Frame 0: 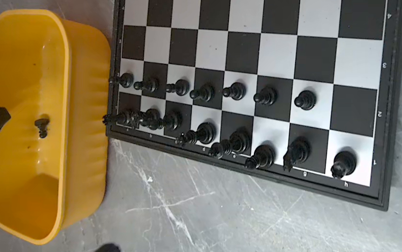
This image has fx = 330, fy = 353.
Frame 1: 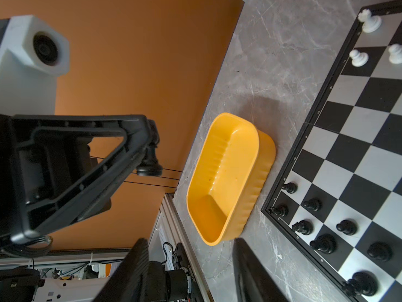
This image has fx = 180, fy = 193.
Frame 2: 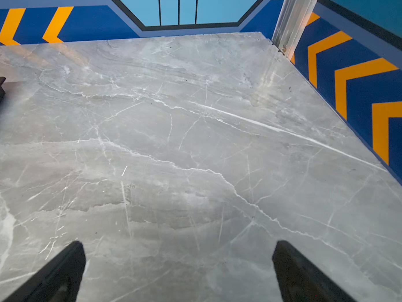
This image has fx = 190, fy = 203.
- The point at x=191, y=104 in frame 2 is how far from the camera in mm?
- Approximately 267mm.
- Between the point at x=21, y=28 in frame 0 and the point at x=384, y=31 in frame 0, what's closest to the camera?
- The point at x=384, y=31 in frame 0 is the nearer one.
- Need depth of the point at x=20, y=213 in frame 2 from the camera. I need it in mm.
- Depth: 160mm.
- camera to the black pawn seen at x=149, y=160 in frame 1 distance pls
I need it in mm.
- About 107mm.
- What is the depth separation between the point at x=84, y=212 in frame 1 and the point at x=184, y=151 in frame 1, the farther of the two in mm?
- I'd say 608mm.
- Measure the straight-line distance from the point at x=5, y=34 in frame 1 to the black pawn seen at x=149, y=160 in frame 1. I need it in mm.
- Straight line: 132mm.
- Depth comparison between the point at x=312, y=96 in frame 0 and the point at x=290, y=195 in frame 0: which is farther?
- That would be the point at x=290, y=195 in frame 0.
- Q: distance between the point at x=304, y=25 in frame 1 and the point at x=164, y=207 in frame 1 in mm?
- The distance is about 682mm.
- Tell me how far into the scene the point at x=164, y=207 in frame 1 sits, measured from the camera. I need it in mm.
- 745mm or so.
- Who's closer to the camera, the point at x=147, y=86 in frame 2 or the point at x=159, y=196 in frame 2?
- The point at x=159, y=196 in frame 2 is nearer the lens.
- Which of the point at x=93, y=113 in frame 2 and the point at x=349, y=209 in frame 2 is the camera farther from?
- The point at x=93, y=113 in frame 2 is more distant.
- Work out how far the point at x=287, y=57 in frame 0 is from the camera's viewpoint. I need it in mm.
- 271mm from the camera.
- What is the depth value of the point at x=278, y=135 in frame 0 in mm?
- Roughly 285mm from the viewpoint.
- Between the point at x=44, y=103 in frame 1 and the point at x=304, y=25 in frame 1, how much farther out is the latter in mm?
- Something like 216mm.
